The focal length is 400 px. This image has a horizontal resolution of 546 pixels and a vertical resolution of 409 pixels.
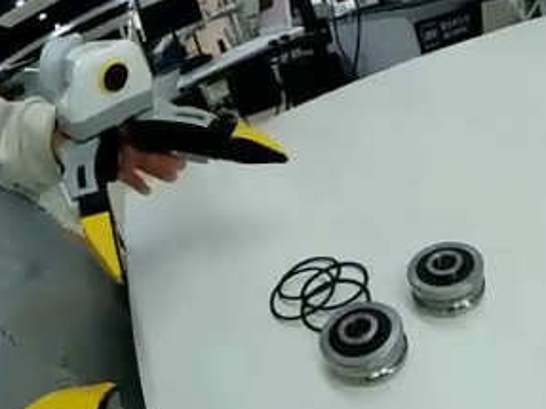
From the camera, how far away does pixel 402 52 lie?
81.33 inches

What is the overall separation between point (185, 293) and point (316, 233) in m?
0.11

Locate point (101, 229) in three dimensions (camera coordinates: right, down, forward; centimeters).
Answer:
(-10.8, 1.5, 23.7)

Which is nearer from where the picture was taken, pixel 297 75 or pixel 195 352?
pixel 195 352

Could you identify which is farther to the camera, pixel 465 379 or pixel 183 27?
pixel 183 27

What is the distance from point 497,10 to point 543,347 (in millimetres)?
2498

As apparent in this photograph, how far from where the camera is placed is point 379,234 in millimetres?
271

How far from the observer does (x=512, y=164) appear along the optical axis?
28.0cm

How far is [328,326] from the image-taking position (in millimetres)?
191

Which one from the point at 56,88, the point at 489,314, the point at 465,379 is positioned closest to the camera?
the point at 465,379

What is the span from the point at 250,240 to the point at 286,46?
0.54 meters

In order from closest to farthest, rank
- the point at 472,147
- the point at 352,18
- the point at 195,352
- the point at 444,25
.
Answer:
the point at 195,352 < the point at 472,147 < the point at 444,25 < the point at 352,18

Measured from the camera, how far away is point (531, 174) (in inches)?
10.17

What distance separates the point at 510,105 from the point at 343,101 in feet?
0.88

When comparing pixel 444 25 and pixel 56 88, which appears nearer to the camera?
pixel 56 88

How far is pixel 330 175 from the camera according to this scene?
14.96 inches

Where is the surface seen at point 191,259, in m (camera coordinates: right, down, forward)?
(-0.072, 0.047, 0.344)

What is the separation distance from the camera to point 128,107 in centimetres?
29.4

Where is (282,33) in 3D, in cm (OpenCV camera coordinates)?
(0.9, -34.3, 76.1)

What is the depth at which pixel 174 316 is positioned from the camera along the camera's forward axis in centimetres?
28.1

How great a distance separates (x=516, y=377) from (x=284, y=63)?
319.2 centimetres

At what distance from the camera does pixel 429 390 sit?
156 mm

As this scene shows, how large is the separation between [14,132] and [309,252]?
27.4 cm
